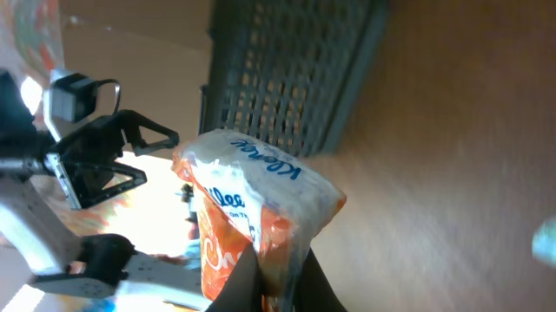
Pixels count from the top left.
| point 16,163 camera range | 33 cm |
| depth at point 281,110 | 54 cm |
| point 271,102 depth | 52 cm |
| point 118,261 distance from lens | 47 cm |
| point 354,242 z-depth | 43 cm |
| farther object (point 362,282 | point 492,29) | point 362,282 |
